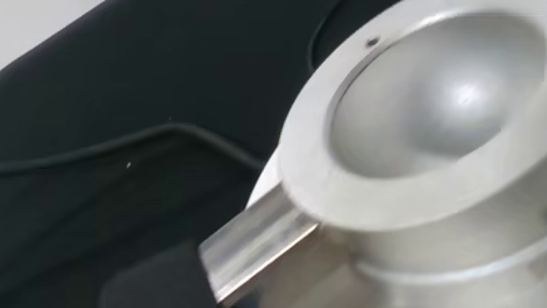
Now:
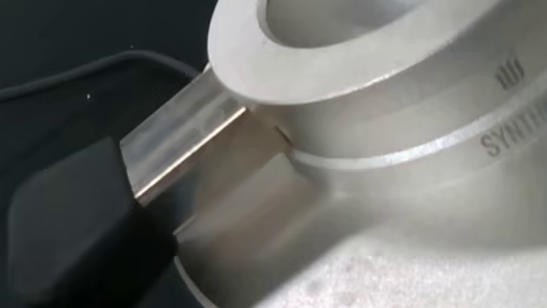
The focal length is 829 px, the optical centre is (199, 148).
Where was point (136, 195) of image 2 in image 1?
[218, 300]
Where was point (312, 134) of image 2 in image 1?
[376, 251]
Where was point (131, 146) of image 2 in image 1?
[209, 252]
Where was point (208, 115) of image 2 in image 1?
[282, 228]
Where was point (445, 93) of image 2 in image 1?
[497, 227]
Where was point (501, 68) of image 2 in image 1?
[544, 208]
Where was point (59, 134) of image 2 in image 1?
[101, 201]
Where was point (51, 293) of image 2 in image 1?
out of view
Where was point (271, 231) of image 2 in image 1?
out of view
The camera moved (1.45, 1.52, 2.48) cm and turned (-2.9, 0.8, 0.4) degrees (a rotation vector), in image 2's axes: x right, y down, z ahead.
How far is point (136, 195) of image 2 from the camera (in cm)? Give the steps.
In image 1: (218, 300)
Lens distortion: small
With the camera's turn undone = (218, 300) rotated by (2.9, -0.8, -0.4) degrees = (207, 257)
Disparity in x = 207 - 136 = 71 px
Pixels from centre = 207 - 199 = 8 px
Depth = (focal length * move right - pixels from centre * move ahead) / disparity = (829 * 1.45 - 8 * 2.48) / 71 = (1202.05 - 19.84) / 71 = 1182.21 / 71 = 16.7 cm
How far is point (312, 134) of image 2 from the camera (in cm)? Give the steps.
In image 1: (376, 251)
Lens distortion: small
With the camera's turn undone = (376, 251) rotated by (2.9, -0.8, -0.4) degrees = (364, 207)
Disparity in y = 207 - 134 = 73 px
Pixels from centre = 207 - 148 = 59 px
Depth = (focal length * move down - pixels from centre * move ahead) / disparity = (829 * 1.52 - 59 * 2.48) / 73 = (1260.08 - 146.32) / 73 = 1113.76 / 73 = 15.3 cm
